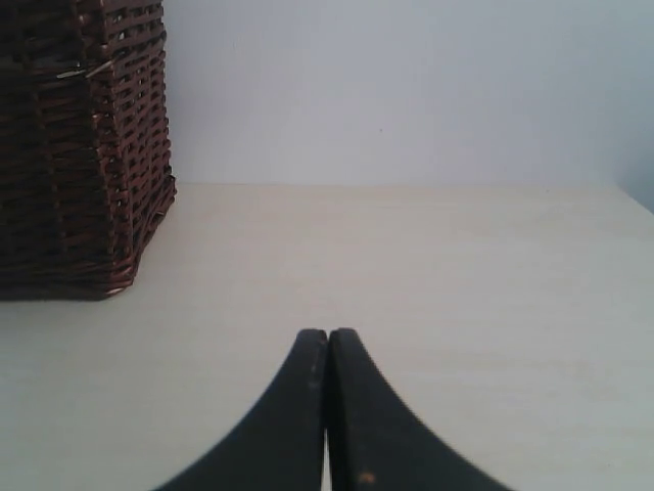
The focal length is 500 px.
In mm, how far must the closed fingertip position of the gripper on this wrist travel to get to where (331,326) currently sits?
313

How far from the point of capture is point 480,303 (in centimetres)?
46.6

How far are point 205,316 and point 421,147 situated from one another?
15.11 inches

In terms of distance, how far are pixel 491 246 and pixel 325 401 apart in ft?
1.635

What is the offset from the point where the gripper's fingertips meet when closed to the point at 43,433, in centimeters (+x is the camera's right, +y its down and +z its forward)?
(-18.0, 10.1, 20.6)

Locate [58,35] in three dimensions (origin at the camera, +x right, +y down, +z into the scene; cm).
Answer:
(-19.0, -13.6, 36.2)

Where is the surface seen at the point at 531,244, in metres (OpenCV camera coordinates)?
(0.230, 0.021, 0.566)

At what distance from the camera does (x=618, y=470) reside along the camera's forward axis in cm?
32.0

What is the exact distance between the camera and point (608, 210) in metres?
0.654

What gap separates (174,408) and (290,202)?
33.3 centimetres

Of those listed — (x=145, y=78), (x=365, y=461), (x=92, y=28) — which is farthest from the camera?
(x=145, y=78)

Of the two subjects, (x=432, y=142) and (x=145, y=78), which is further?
(x=432, y=142)

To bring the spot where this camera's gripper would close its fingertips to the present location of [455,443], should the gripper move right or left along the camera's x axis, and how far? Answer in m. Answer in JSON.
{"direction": "right", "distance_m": 0.085}

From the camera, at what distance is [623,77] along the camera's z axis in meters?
0.638

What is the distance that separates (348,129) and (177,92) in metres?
0.224

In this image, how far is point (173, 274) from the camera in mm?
487

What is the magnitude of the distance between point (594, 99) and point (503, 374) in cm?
43.5

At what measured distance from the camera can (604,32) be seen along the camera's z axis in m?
0.613

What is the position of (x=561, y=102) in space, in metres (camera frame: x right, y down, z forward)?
(0.303, -0.158, 0.654)

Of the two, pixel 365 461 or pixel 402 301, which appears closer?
pixel 365 461

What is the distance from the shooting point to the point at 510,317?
1.477 feet

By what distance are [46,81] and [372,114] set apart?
1.283 feet

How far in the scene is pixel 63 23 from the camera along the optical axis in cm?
35.9

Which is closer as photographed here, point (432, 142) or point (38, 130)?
point (38, 130)

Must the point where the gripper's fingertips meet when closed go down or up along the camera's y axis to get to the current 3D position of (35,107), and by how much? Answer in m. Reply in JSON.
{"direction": "up", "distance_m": 0.119}

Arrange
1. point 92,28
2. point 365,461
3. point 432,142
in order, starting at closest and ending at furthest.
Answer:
point 365,461, point 92,28, point 432,142

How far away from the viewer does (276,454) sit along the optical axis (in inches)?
2.70
